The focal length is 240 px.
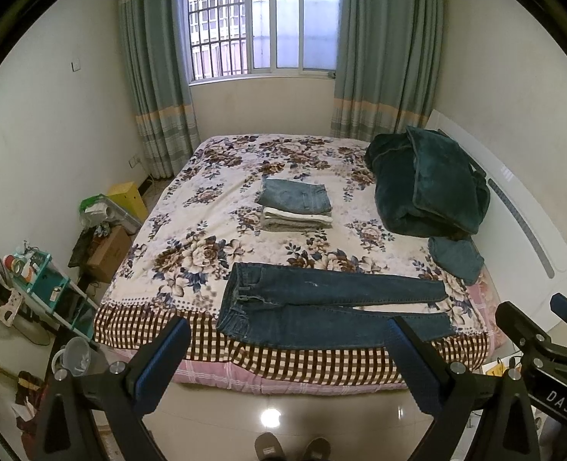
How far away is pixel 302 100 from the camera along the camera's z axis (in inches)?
71.05

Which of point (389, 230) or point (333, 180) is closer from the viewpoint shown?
point (389, 230)

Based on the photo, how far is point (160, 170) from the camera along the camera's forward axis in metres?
2.227

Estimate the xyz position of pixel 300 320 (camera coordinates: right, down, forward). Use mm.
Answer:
(57, 307, 752)

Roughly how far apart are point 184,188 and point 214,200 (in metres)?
0.270

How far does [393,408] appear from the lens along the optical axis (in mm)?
824

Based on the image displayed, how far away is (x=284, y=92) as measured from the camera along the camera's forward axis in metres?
1.768

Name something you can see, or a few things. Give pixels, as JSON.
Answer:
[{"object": "teal shelf", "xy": [51, 287]}, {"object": "white headboard", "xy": [526, 249]}]

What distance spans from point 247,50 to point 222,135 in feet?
2.866

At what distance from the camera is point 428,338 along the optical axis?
26.36 inches

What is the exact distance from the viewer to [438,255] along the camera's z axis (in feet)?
3.122

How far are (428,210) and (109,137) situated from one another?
2.425m

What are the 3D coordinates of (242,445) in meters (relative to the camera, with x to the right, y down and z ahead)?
(-0.199, 0.990, 0.727)

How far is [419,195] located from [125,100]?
2514 millimetres

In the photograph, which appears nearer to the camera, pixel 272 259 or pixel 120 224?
pixel 272 259

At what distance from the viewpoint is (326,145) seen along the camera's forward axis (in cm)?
168.4

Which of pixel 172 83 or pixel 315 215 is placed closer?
pixel 315 215

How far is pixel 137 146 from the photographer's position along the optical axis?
1.992m
